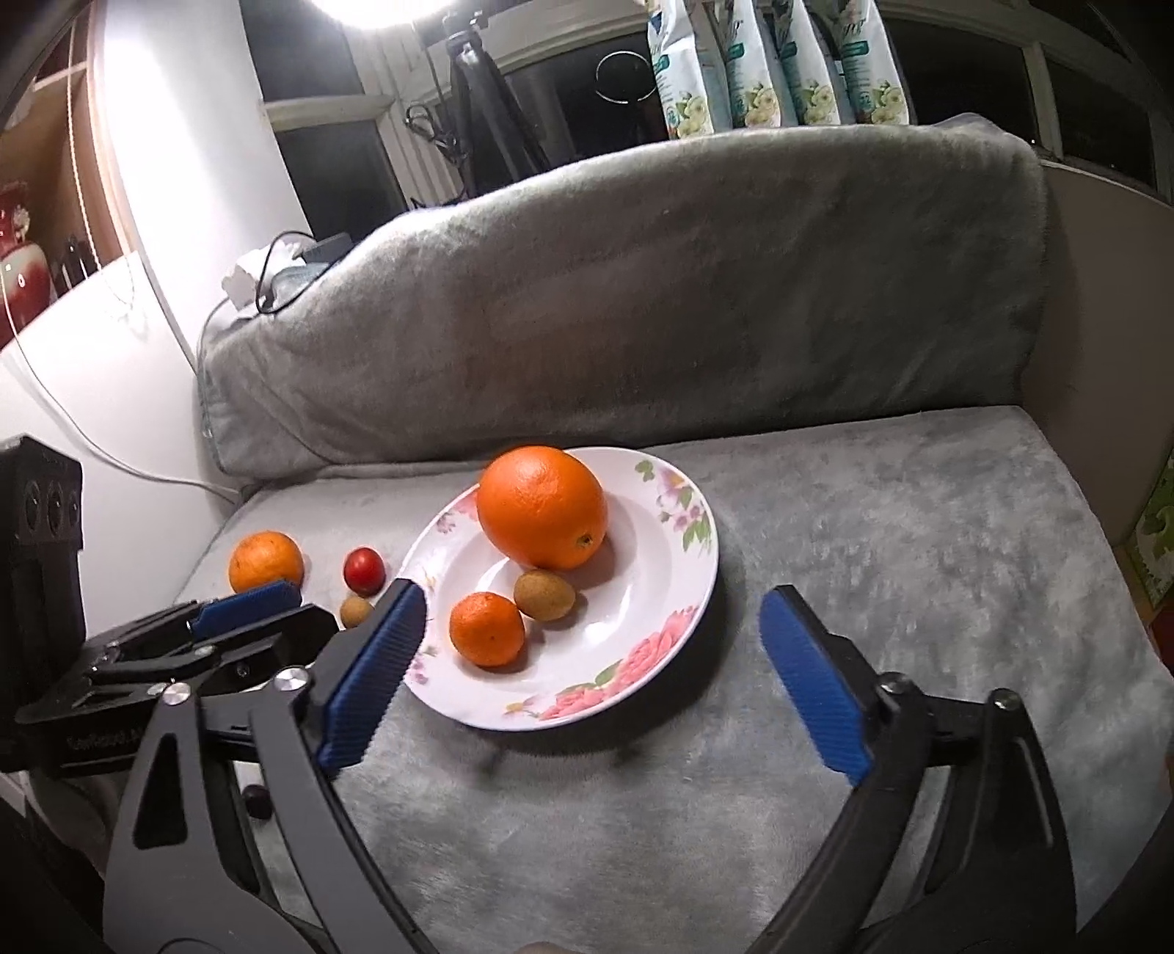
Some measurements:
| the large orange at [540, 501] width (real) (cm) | 7.1 |
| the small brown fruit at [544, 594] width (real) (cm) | 3.0 |
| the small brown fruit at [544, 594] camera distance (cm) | 21.3 |
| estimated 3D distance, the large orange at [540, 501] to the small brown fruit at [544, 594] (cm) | 4.6 |
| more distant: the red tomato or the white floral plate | red tomato |
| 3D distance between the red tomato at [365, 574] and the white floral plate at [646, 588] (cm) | 19.2 |
